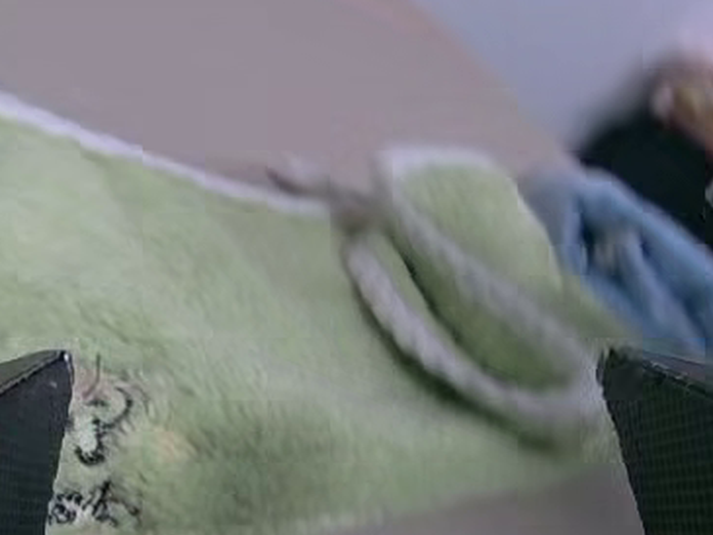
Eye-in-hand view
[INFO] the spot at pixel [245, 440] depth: 145 mm
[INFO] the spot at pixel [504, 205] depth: 298 mm
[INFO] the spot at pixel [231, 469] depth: 141 mm
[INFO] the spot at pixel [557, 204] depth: 452 mm
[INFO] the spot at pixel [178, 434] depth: 130 mm
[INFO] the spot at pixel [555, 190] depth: 458 mm
